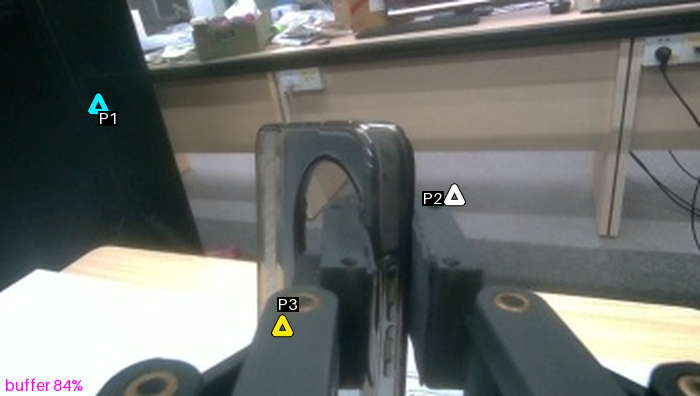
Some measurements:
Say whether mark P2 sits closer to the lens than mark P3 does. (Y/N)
N
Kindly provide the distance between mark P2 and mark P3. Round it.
2.0 m
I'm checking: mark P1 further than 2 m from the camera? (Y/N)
N
